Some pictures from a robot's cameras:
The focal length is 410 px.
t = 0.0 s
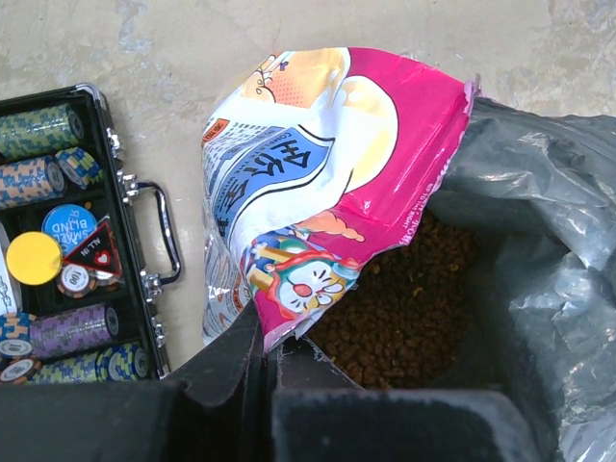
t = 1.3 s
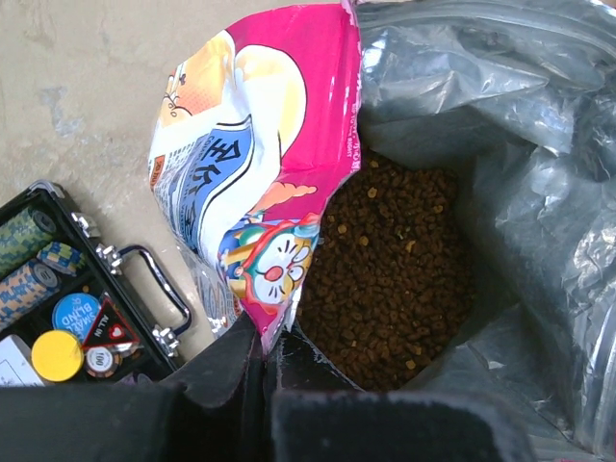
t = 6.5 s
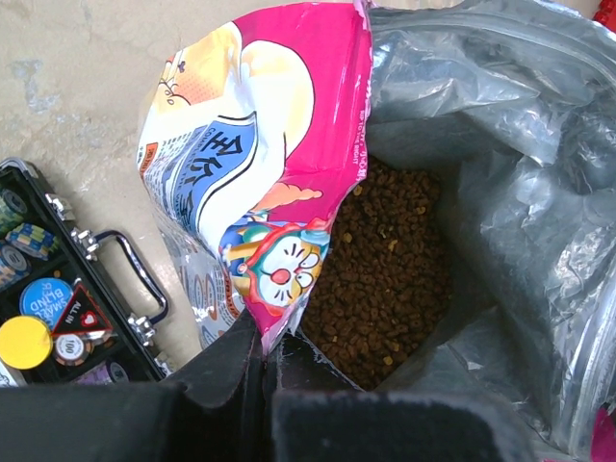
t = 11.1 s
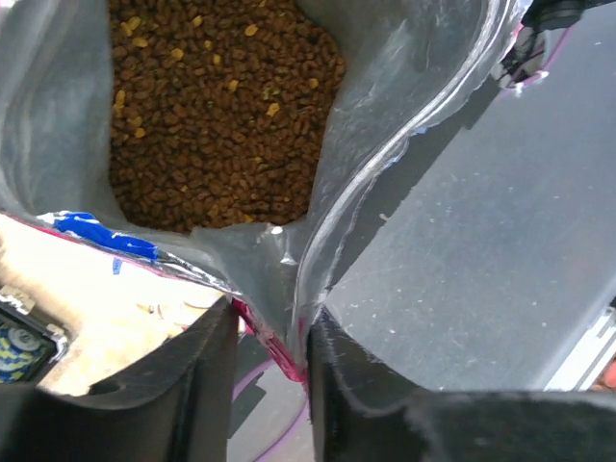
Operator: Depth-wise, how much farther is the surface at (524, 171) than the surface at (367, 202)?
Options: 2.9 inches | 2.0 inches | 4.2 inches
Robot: 2.9 inches
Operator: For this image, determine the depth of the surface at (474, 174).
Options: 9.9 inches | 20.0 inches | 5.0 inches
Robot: 20.0 inches
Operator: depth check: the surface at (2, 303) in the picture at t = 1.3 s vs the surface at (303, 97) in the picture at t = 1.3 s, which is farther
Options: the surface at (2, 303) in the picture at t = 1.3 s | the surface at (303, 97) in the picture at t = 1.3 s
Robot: the surface at (2, 303) in the picture at t = 1.3 s
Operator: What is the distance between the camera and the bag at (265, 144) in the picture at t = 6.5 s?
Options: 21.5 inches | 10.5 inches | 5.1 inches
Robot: 5.1 inches
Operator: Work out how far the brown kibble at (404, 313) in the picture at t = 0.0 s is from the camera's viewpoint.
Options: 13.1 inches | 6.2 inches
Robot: 13.1 inches
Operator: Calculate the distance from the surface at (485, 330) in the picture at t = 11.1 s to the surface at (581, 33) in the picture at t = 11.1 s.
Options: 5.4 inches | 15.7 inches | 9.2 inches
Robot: 15.7 inches
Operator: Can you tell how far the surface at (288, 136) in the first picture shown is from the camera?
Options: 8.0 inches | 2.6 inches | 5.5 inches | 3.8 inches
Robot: 5.5 inches
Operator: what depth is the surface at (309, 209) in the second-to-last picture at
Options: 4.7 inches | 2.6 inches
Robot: 4.7 inches
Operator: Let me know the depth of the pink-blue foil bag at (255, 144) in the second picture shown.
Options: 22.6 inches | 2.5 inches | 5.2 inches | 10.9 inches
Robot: 5.2 inches
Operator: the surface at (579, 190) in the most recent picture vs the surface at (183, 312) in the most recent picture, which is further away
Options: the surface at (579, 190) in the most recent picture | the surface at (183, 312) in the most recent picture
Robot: the surface at (579, 190) in the most recent picture
